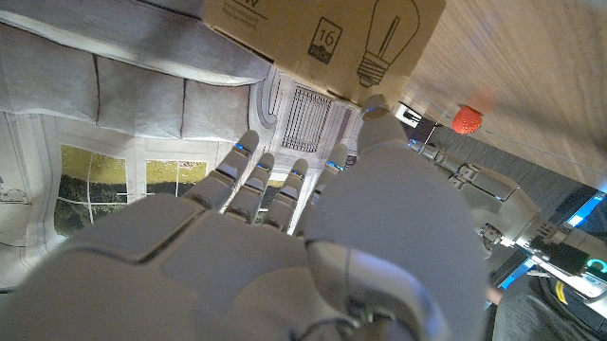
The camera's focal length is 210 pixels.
How much distance separates the camera from the spot at pixel x=538, y=15?
Answer:
About 4.7 in from the camera.
Can you tell me whether the spot at pixel x=315, y=55 or the spot at pixel x=68, y=201 is closer to the camera?
Answer:
The nearer one is the spot at pixel x=315, y=55.
At what distance from the camera does the spot at pixel x=139, y=84 appear?
Answer:
Maybe 19.4 in.
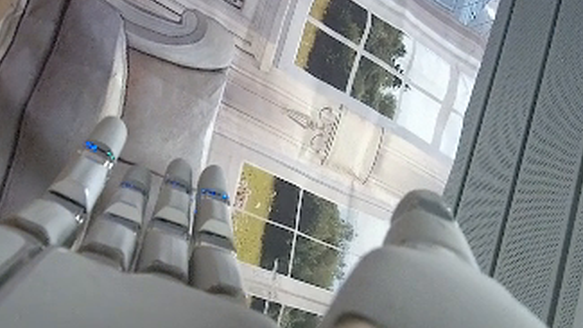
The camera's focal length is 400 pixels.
How much distance separates the camera from the spot at pixel x=149, y=142?
Answer:
About 22.5 in from the camera.
Can you tell me whether the spot at pixel x=192, y=40 or the spot at pixel x=377, y=34 is closer to the camera?
Answer:
The nearer one is the spot at pixel x=192, y=40.
At what distance from the camera does the spot at pixel x=252, y=176 appear?
Answer:
Maybe 26.7 in.
